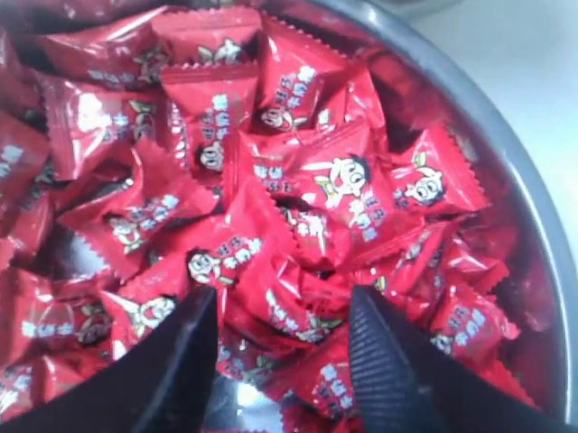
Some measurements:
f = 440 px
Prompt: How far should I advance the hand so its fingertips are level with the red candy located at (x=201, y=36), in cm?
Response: The gripper's remaining advance to be level with the red candy located at (x=201, y=36) is 3.5cm.

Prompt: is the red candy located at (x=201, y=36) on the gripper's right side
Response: no

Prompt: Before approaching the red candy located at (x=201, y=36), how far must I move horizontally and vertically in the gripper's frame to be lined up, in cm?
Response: In the end effector's frame, pointing the fingers straight at the red candy located at (x=201, y=36) calls for a shift of 2.4cm to the left and 7.0cm up.

